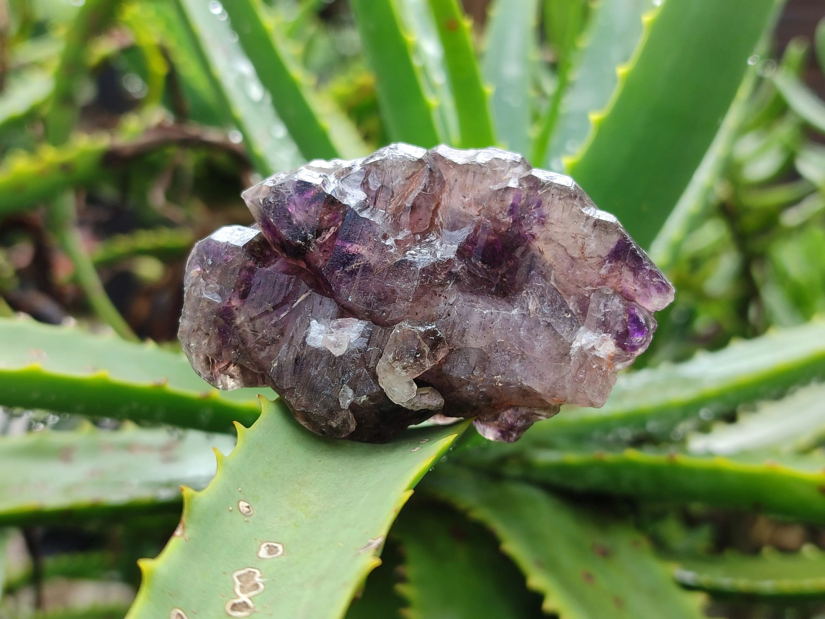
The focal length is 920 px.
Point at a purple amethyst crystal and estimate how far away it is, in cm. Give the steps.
Pixel: (420, 292)
Opposite edges: (186, 295), (671, 292)
Apparent size = sqrt((671 - 186)**2 + (295 - 292)**2) = 485 px
Physical size ~ 7.3 cm
Distance = focal length * physical size / apparent size = 920 * 7.3 / 485 = 13.8 cm
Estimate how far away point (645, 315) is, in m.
0.14
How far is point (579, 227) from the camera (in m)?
0.14
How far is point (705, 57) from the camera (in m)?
0.16
